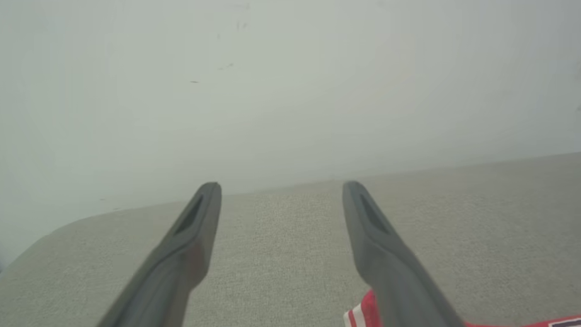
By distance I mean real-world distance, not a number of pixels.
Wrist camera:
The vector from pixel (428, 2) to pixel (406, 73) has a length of 13.2 centimeters.
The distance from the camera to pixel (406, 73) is 62.9 centimeters.
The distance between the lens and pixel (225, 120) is 64.0 centimeters.
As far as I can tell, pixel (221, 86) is 61.2 centimeters from the camera.
